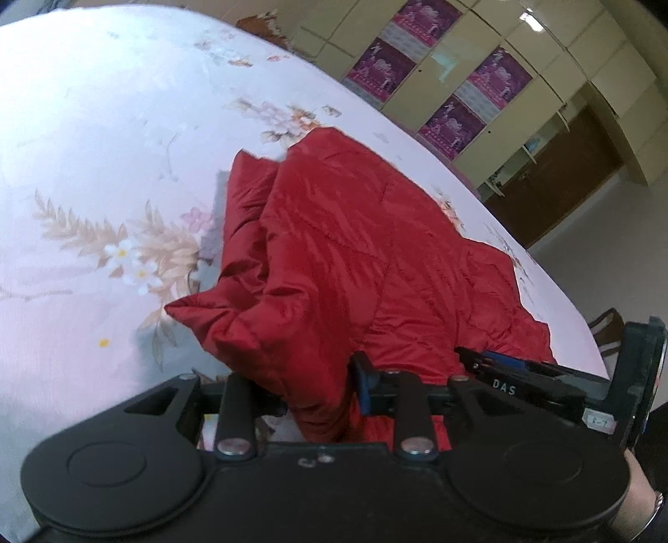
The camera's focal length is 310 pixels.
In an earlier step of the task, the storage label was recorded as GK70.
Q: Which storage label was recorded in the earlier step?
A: The label was GK70.
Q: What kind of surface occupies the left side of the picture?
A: It is a pale cloth surface printed with a floral pattern.
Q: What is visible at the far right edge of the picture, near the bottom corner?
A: Part of a person's hand is visible there.
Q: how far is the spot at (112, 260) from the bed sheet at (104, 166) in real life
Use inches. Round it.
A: The distance is about 3 in.
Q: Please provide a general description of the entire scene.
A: A black gripper is positioned at a piece of quilted red fabric that lies on a pale, floral-patterned cloth surface. In the tilted background, there are cream-coloured cabinets with purple decorative panels and a brown door. Part of a person's hand is visible at the right edge.
